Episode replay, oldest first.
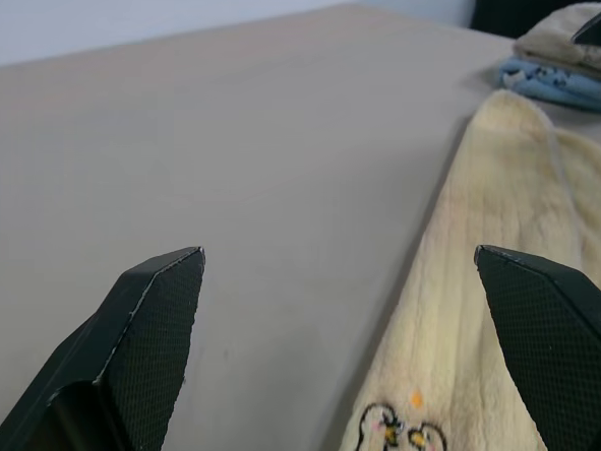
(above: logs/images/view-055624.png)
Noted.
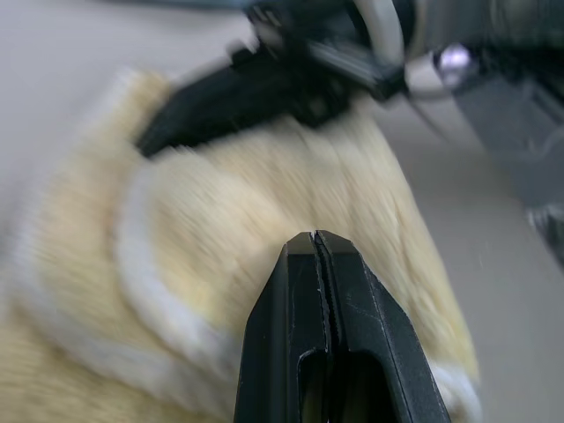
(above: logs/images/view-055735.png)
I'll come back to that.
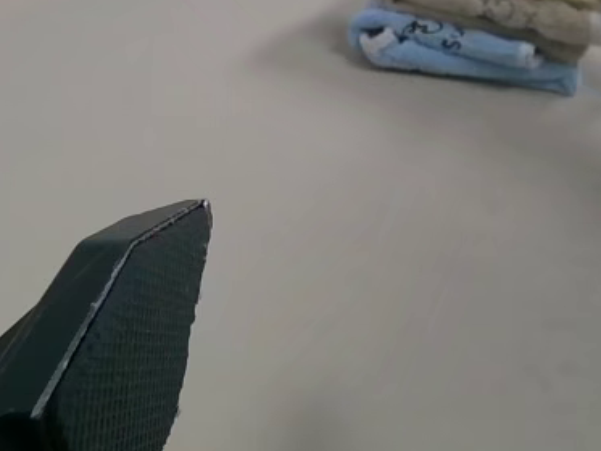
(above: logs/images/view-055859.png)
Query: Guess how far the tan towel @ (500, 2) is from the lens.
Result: roughly 40 cm
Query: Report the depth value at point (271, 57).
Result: roughly 45 cm
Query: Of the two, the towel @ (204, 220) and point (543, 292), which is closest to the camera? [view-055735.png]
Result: the towel @ (204, 220)
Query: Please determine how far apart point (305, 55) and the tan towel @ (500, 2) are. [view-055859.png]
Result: roughly 14 cm
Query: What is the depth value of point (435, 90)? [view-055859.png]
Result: roughly 41 cm
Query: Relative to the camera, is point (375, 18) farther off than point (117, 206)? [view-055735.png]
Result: yes
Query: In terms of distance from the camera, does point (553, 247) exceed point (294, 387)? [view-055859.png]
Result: yes
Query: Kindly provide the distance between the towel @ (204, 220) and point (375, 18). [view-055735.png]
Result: roughly 11 cm
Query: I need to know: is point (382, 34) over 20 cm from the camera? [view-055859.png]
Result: yes
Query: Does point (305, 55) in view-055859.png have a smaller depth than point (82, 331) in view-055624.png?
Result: no
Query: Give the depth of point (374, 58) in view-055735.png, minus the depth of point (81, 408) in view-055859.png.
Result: 5 cm
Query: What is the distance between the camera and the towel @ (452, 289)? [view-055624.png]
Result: roughly 22 cm
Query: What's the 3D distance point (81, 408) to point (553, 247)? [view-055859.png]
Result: roughly 24 cm
